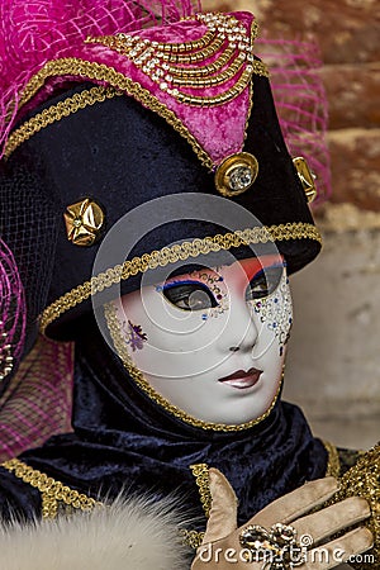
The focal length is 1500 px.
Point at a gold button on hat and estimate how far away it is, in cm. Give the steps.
Pixel: (236, 174)
Edge pixels: (219, 191), (253, 156)
Span in pixels = sqrt((253 - 219)**2 + (191 - 156)**2) = 49 px
Real span ~ 4.3 cm
Depth = focal length * real span / span in pixels = 1500 * 4.3 / 49 = 131.6 cm
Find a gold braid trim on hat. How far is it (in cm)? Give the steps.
Pixel: (174, 257)
Edge pixels: (42, 313), (313, 224)
Span in pixels = sqrt((313 - 42)**2 + (313 - 224)**2) = 285 px
Real span ~ 24.8 cm
Depth = focal length * real span / span in pixels = 1500 * 24.8 / 285 = 130.5 cm
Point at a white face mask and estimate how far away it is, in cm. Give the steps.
Pixel: (213, 338)
Edge pixels: (131, 357), (291, 318)
Span in pixels = sqrt((291 - 131)**2 + (357 - 318)**2) = 165 px
Real span ~ 14.6 cm
Depth = focal length * real span / span in pixels = 1500 * 14.6 / 165 = 132.7 cm
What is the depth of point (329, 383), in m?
1.737
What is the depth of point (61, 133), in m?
1.330
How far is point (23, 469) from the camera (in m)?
1.383
